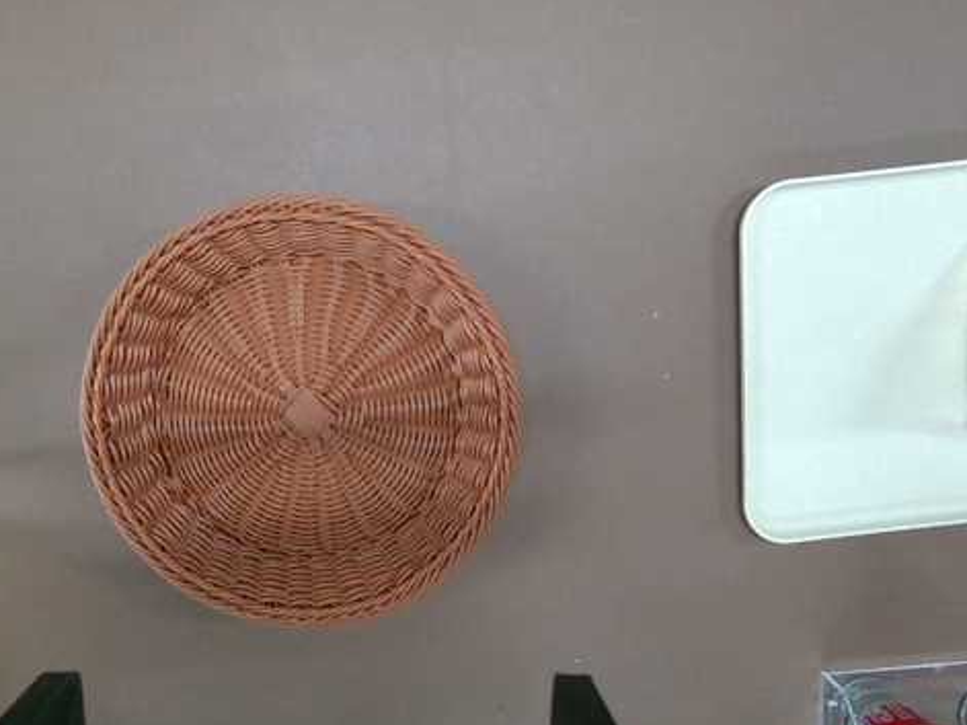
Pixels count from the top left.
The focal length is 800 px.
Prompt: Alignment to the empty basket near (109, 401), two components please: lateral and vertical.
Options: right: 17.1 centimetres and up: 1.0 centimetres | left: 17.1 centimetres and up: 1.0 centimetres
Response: left: 17.1 centimetres and up: 1.0 centimetres

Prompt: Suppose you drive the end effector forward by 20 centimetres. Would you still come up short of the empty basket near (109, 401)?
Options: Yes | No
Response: Yes

